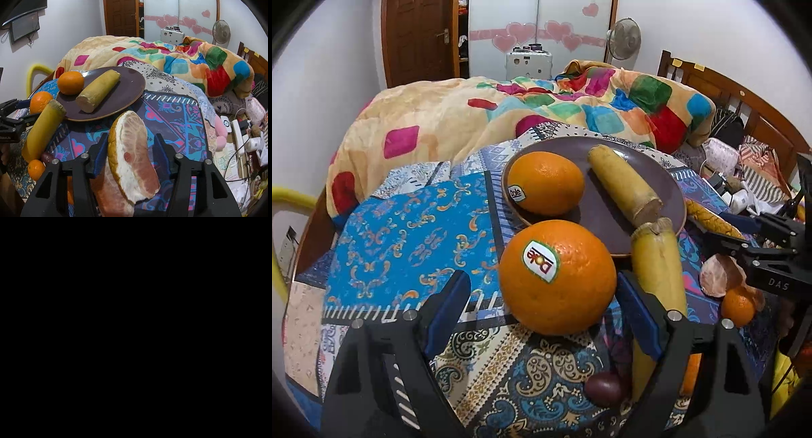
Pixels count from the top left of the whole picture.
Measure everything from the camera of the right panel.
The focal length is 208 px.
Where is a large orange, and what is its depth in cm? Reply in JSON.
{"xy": [557, 276], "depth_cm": 8.7}
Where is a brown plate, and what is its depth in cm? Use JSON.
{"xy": [602, 215], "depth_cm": 18.4}
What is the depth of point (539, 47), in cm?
127.2
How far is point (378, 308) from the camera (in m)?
0.113
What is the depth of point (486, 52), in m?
1.346
